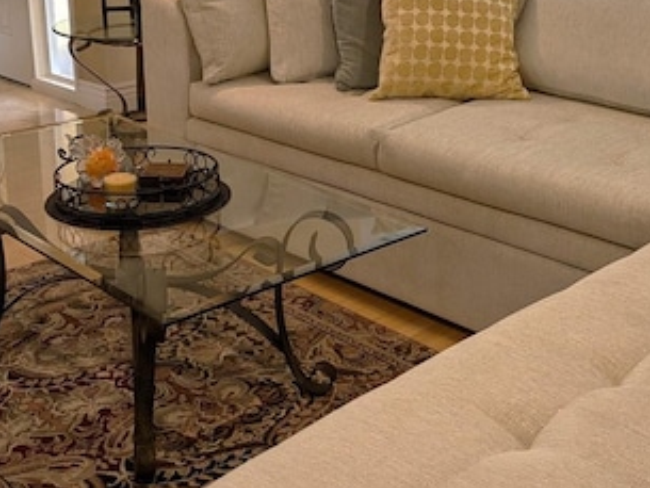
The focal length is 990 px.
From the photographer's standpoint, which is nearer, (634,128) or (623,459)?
(623,459)

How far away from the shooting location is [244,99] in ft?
9.71

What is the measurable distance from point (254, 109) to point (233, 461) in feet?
3.79

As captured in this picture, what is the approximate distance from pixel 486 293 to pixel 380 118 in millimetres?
571

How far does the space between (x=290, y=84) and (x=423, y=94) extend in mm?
437

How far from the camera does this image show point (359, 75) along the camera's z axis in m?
2.91

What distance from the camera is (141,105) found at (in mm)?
4261

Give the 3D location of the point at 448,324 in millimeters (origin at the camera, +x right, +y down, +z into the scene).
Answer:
(331, 214, 2657)

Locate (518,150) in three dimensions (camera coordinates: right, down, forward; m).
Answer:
(0.48, -0.23, 2.41)

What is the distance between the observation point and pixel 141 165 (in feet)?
7.49

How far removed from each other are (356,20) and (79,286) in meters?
1.10

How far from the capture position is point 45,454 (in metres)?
2.16

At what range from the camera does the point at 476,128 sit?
2563 millimetres

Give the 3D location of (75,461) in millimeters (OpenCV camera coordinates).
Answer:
(-500, 435, 2131)

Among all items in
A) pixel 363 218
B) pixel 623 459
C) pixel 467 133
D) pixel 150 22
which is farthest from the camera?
pixel 150 22

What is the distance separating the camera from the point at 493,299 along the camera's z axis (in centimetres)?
247

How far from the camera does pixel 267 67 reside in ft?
10.3

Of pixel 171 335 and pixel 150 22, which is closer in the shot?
pixel 171 335

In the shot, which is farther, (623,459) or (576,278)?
(576,278)

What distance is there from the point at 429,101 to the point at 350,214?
0.80 meters

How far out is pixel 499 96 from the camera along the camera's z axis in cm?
283

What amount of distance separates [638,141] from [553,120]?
0.26 meters

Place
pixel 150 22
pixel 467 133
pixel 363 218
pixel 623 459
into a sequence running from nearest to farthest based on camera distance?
pixel 623 459 < pixel 363 218 < pixel 467 133 < pixel 150 22
